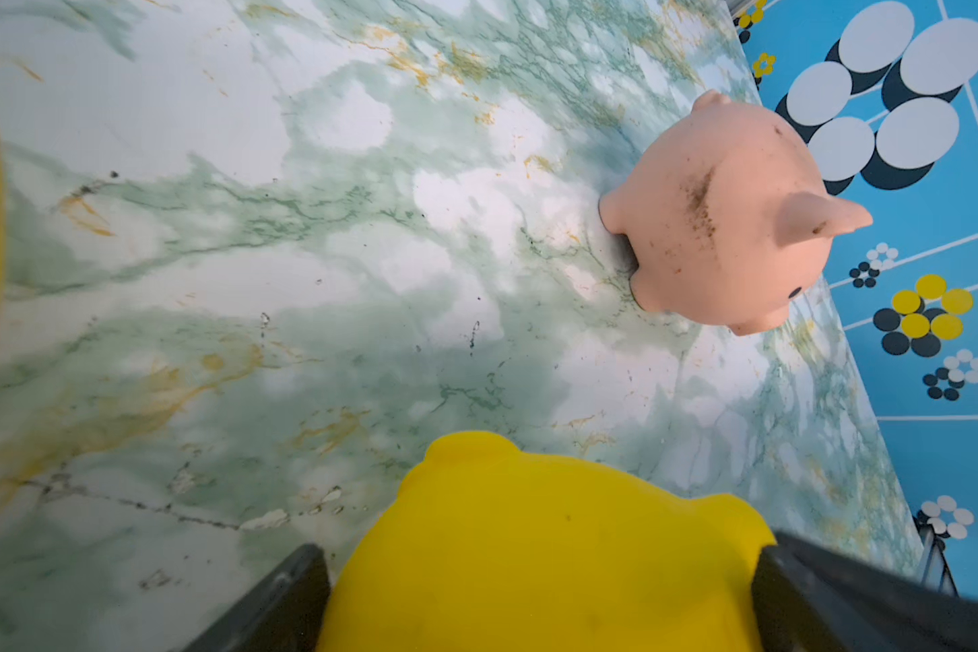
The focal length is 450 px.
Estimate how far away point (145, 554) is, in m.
0.10
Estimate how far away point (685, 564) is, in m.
0.08
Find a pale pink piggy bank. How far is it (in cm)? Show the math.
Position in the image: (731, 219)
Endpoints: (646, 151), (798, 293)
Size in the image = sqrt((798 - 646)**2 + (293 - 151)**2) = 208 px
Physical size ~ 10.4 cm
Depth = focal length * physical size / size in the image = 450 * 10.4 / 208 = 22.5 cm
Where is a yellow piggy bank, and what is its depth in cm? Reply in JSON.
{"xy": [541, 598], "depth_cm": 7.5}
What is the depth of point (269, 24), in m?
0.16
